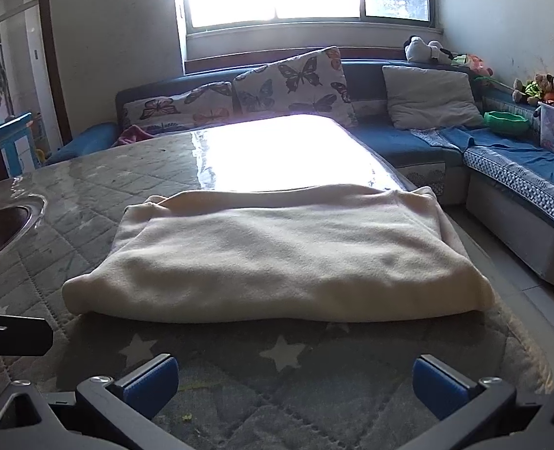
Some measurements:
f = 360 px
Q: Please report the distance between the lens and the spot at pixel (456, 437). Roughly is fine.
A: 2 inches
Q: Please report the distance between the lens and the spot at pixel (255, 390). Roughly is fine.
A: 7 inches
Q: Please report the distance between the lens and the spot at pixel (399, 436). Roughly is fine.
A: 6 inches
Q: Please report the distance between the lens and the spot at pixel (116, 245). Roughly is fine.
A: 12 inches
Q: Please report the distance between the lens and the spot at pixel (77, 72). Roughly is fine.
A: 75 inches
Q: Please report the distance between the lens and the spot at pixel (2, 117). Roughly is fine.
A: 123 inches
